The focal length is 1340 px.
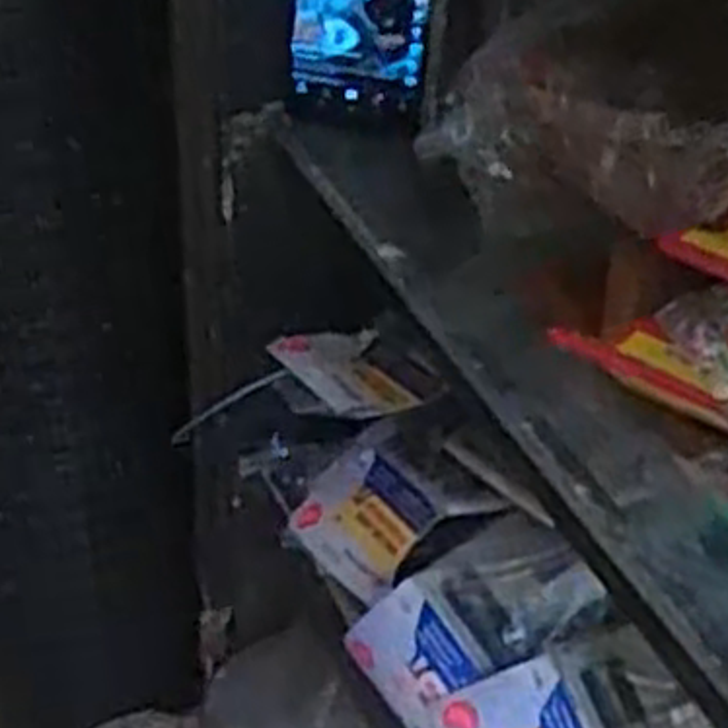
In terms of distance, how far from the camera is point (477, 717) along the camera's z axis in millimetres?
659

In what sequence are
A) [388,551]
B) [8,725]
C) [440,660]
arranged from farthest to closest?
[8,725], [388,551], [440,660]

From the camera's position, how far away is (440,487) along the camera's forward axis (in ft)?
2.393

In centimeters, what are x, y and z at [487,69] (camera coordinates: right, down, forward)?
(4.9, -11.7, 53.5)

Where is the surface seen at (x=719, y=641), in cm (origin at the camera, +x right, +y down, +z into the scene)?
(11.4, 9.0, 43.3)

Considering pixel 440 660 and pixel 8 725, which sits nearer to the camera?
pixel 440 660

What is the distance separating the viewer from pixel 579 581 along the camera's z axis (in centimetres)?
65.7

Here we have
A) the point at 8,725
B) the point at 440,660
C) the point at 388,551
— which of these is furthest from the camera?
the point at 8,725

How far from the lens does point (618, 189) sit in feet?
1.586

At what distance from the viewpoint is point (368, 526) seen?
0.765 m

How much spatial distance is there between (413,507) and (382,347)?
0.341 ft

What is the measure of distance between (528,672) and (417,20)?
332 mm

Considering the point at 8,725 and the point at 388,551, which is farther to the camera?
the point at 8,725

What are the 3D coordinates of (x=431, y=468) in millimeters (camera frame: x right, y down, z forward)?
(38, 60, 762)

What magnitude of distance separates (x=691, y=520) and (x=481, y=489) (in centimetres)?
26.5

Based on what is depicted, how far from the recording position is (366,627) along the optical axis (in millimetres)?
690

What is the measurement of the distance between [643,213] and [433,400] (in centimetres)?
29.5

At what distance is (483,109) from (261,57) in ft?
0.707

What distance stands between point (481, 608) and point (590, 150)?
27.1cm

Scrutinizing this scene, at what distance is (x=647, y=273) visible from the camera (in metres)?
0.498

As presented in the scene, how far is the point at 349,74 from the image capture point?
715 mm

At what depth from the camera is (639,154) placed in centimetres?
47.4
